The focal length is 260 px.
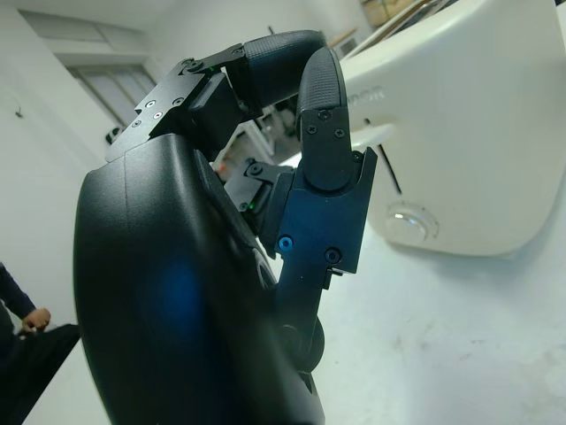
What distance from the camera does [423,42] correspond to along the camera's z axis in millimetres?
119

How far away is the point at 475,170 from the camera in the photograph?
0.140 m

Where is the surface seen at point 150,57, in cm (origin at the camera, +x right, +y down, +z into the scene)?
(-134.0, -157.6, 279.2)

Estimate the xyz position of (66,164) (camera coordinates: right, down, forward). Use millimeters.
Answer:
(-1197, -237, 1491)

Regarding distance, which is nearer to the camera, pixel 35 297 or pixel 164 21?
pixel 35 297

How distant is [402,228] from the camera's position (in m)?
0.184

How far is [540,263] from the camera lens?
0.155m

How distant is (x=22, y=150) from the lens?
4.365 feet

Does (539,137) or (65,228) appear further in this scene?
(65,228)

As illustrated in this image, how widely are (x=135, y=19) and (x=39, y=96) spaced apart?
5.088 ft

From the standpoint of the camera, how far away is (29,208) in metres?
1.270

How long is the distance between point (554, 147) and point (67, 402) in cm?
59.4

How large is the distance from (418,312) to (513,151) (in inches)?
4.45

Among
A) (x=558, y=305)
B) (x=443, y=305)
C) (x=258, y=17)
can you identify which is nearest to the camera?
(x=558, y=305)

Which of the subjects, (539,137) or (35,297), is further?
(35,297)

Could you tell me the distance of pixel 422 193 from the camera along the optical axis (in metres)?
0.163

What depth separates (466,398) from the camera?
0.131 metres

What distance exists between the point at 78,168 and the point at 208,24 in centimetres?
189.2

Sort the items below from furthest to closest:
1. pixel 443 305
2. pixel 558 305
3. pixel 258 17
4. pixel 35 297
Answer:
pixel 258 17 → pixel 35 297 → pixel 443 305 → pixel 558 305

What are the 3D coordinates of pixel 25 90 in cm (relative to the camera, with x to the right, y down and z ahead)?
(-141.7, -64.9, 144.4)

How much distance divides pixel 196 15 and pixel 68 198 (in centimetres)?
214.4

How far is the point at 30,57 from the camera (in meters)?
1.506

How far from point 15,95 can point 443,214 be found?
205.0 cm
